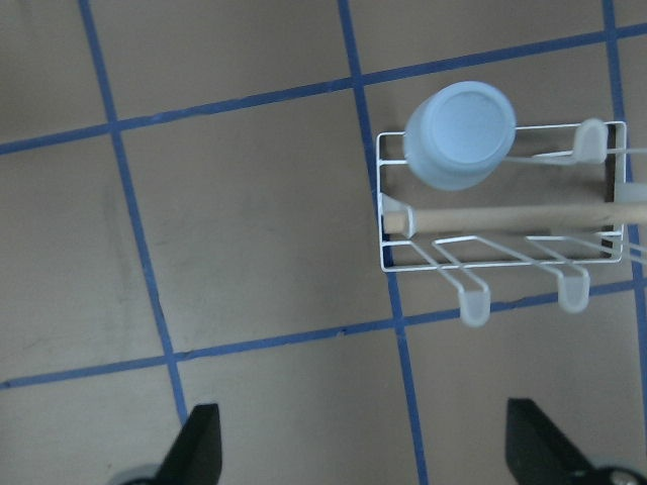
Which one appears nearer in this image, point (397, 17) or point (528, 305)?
point (397, 17)

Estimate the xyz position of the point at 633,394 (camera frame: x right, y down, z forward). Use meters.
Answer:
(0.314, 0.160, 0.479)

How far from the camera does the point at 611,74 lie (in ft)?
1.424

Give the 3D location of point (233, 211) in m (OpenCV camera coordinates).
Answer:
(-0.095, -0.028, 0.461)

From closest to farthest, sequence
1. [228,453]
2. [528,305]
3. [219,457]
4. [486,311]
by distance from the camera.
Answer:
[219,457]
[486,311]
[528,305]
[228,453]

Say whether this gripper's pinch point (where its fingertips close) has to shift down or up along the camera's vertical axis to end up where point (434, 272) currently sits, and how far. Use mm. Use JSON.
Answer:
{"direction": "up", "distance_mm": 27}

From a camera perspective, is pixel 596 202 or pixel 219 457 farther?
pixel 596 202

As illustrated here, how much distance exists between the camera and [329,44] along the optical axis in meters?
0.437

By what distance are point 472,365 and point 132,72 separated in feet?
1.451

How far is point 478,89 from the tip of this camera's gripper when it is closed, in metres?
0.207

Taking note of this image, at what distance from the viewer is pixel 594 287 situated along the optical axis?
0.463 m

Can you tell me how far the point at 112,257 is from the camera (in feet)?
1.544

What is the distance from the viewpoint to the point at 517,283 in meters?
0.465

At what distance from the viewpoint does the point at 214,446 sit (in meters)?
0.138

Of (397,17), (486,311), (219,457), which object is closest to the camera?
(219,457)

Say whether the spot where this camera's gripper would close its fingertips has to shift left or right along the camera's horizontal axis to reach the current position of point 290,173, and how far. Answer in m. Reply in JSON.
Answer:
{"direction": "left", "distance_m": 0.048}

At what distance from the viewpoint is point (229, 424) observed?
0.494 meters

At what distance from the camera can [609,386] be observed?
18.83 inches

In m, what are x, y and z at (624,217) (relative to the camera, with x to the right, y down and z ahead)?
(0.180, -0.013, 0.284)

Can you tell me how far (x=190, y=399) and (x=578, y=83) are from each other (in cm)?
49.6

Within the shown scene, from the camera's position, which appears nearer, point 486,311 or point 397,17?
point 486,311

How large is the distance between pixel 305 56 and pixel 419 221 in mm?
238

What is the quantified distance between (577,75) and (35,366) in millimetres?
615

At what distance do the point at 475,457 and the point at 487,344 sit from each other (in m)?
0.126

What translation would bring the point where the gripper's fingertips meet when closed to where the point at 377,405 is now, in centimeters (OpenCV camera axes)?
(4.0, 11.3, 32.7)

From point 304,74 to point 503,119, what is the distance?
220 millimetres

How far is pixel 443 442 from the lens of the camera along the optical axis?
491 millimetres
